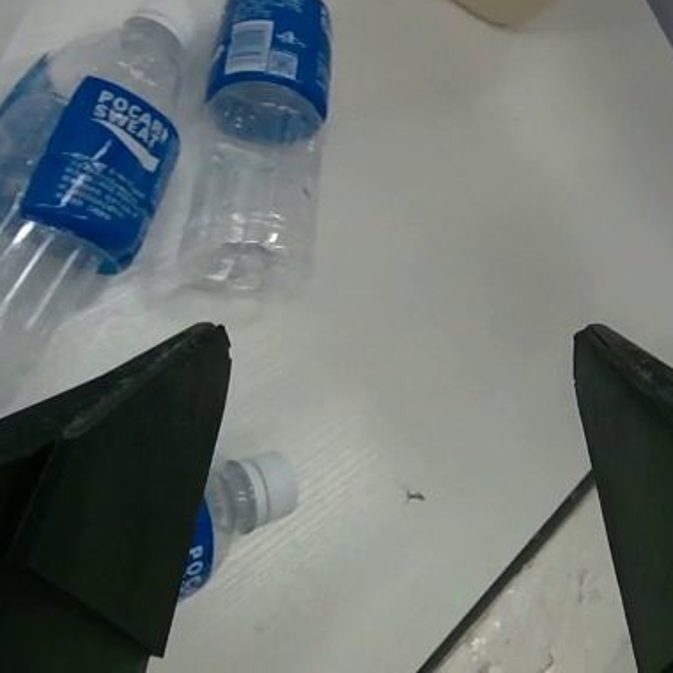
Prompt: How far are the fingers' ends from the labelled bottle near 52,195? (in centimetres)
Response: 17.8 centimetres

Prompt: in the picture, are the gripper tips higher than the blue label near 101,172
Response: No

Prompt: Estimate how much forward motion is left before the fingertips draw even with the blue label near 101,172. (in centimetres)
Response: 11.6 centimetres

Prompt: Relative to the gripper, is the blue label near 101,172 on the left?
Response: Yes

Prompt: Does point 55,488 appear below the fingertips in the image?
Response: Yes

